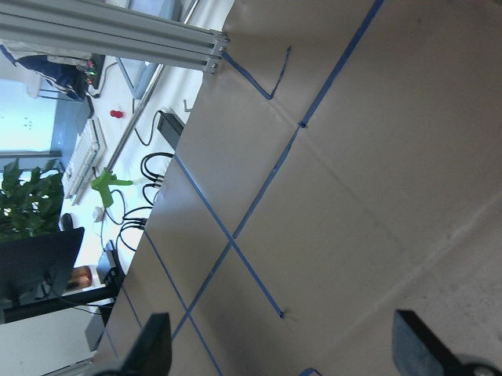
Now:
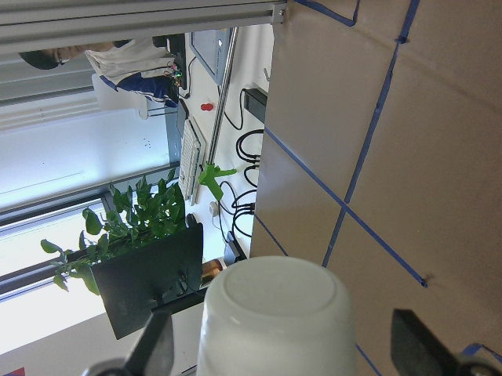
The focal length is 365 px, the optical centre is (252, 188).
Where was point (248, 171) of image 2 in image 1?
[146, 188]
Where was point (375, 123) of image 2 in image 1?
[270, 180]
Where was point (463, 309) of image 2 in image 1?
[306, 340]
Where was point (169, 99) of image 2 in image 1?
[72, 90]
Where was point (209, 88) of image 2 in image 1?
[123, 96]
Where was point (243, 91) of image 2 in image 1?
[159, 112]
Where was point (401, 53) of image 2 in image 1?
[300, 134]
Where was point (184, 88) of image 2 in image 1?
[95, 88]
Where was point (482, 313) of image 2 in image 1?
[319, 344]
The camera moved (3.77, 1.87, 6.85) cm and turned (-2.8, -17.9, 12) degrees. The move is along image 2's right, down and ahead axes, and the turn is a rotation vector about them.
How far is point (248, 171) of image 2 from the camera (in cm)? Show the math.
Same point in image 1: (146, 188)
Lens distortion: small
With the camera's turn undone = (146, 188) rotated by (2.8, 17.9, -12) degrees = (262, 180)
Shift in x = 262 − 248 = 14 px
Pixels from centre = 262 − 252 = 10 px
Depth = (focal length × move right − pixels from centre × move ahead) / shift = (365 × 3.77 − 10 × 6.85) / 14 = (1376.05 − 68.5) / 14 = 1307.55 / 14 = 93.4 cm
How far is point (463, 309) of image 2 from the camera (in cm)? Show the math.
Same point in image 1: (306, 340)
Lens distortion: small
With the camera's turn undone = (306, 340) rotated by (2.8, 17.9, -12) degrees = (463, 307)
Shift in y = 307 − 309 = -2 px, too small to triangulate
Depth by eye ≈ 42.9 cm
